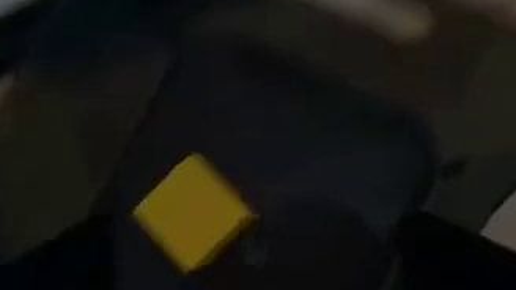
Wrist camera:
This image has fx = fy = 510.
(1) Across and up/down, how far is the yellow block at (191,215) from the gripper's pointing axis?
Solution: 2.0 cm to the left, 2.7 cm down
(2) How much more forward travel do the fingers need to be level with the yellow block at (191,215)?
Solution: roughly 6.3 cm
